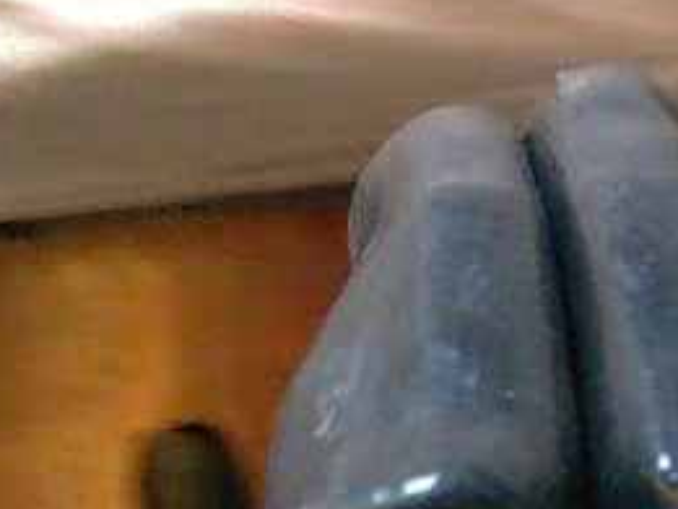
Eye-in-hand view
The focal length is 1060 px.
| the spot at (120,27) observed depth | 323 mm |
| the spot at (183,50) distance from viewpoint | 323 mm |
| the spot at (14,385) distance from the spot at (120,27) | 630 mm |
